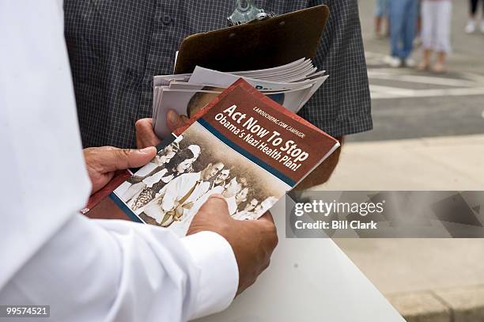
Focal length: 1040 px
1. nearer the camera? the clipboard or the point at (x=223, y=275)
point at (x=223, y=275)
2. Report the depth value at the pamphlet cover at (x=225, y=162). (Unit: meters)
1.23
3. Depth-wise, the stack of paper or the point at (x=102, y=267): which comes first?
point at (x=102, y=267)
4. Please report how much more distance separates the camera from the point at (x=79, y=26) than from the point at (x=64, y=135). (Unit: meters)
0.65
